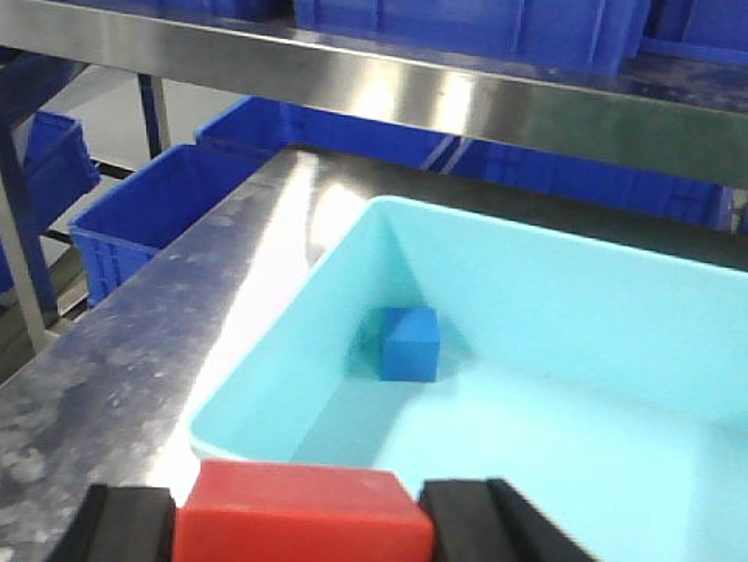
width of the small blue cube at <412, 338>: 3 centimeters
the small blue cube at <412, 338> → the light blue bin at <616, 377> length: 13 centimeters
estimated depth of the small blue cube at <412, 338>: 47 centimeters
